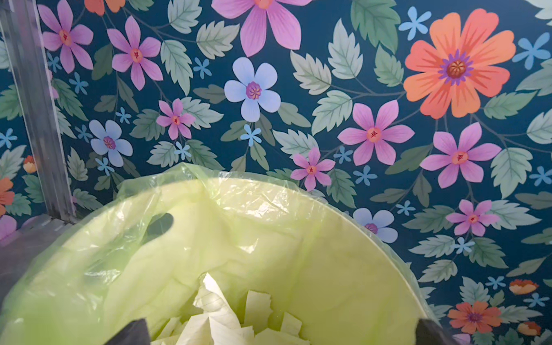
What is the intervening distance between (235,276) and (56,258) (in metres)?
0.20

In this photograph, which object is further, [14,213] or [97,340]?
[14,213]

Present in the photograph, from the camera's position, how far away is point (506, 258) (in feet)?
1.41

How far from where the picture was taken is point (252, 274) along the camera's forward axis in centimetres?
32.6

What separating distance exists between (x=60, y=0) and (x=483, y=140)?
2.054 ft

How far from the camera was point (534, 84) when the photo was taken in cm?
31.9

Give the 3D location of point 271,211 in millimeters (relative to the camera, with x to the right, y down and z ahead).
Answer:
(-4, 38, 279)

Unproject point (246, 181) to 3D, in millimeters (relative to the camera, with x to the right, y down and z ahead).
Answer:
(-28, 8, 267)

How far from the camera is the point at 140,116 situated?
0.47m

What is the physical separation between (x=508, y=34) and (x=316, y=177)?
288mm

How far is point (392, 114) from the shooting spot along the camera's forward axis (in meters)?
0.38

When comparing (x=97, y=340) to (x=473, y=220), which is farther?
(x=473, y=220)

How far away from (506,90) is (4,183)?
0.78m

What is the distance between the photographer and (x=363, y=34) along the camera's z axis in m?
0.34

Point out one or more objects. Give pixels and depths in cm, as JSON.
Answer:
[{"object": "bin", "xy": [331, 254], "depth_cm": 27.1}]

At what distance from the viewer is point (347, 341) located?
10.43 inches

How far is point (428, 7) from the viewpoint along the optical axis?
12.31 inches

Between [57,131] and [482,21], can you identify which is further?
[57,131]
